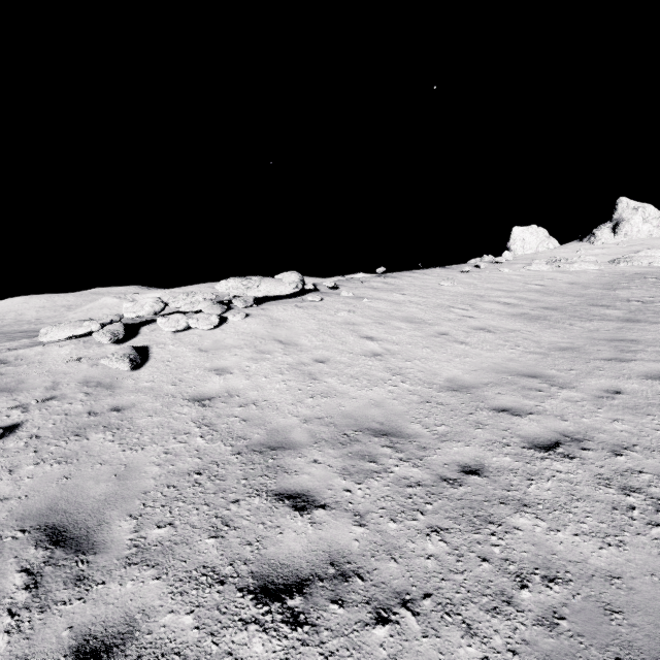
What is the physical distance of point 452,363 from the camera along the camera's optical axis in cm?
809

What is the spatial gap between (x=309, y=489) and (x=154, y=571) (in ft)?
5.70

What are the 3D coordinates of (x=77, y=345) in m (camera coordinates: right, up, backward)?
(-6.61, -0.42, -8.66)

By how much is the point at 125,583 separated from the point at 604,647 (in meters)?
3.85

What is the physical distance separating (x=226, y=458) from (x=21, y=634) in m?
2.38

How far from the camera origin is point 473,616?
2668 millimetres

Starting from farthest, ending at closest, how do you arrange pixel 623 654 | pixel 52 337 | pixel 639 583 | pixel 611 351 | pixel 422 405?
pixel 52 337
pixel 611 351
pixel 422 405
pixel 639 583
pixel 623 654

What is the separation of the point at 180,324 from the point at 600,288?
54.8 ft

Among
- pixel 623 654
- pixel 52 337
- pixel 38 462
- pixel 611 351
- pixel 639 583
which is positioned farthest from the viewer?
pixel 52 337

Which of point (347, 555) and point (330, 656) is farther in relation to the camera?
point (347, 555)

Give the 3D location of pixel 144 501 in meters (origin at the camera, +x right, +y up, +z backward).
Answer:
(-2.15, -2.00, -3.84)

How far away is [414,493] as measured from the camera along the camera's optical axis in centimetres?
402

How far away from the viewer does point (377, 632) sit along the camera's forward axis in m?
2.54

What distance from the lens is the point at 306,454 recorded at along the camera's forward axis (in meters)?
4.78

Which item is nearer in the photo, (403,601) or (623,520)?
(403,601)

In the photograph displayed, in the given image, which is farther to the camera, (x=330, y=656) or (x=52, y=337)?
(x=52, y=337)

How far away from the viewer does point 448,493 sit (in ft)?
13.1

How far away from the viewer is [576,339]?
372 inches

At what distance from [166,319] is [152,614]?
26.0 ft

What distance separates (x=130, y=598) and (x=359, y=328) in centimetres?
805

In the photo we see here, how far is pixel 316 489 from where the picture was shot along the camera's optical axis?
4.07 m

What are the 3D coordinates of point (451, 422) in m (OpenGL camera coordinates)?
(2.04, -1.55, -5.55)

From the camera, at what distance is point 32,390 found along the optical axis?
6527 mm
